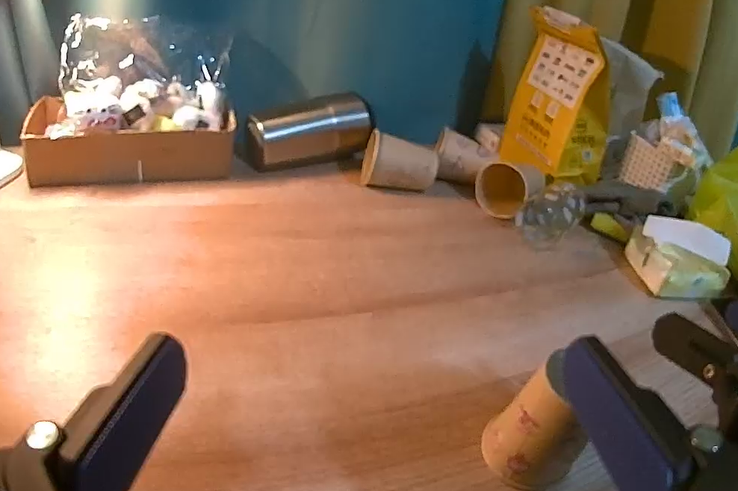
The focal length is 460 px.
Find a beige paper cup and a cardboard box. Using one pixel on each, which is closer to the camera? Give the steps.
Beige paper cup: at (395, 163), depth ≈ 54.5 cm
Cardboard box: at (121, 156), depth ≈ 45.3 cm
Depths: 45.3 < 54.5
Closer to the camera: cardboard box
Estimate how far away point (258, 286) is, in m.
0.38
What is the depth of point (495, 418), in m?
0.28
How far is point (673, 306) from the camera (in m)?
0.45
